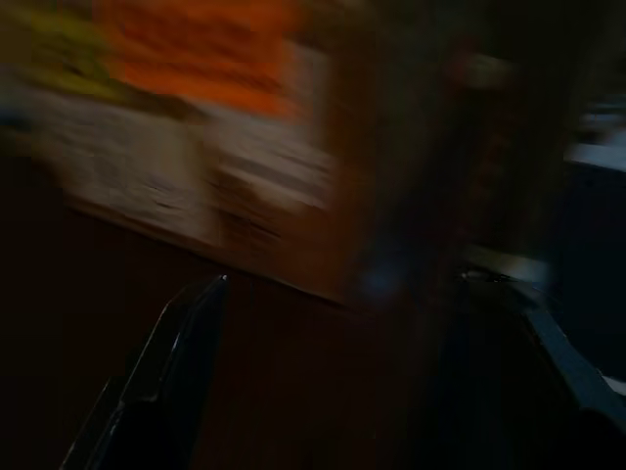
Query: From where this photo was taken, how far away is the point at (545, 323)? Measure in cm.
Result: Roughly 7.7 cm.
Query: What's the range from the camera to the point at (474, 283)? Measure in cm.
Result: Looks like 9.6 cm.
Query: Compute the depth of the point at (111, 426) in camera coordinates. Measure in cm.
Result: The point at (111, 426) sits about 6.0 cm away.
